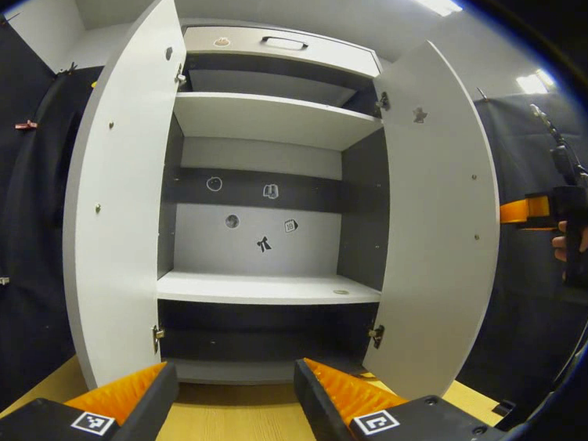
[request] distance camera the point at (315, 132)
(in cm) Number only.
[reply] 66.3
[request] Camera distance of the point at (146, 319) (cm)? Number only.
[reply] 30.9
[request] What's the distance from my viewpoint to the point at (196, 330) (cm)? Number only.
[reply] 60.7
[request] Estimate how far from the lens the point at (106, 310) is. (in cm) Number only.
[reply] 18.6
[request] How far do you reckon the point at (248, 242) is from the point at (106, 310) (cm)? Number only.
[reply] 52.3
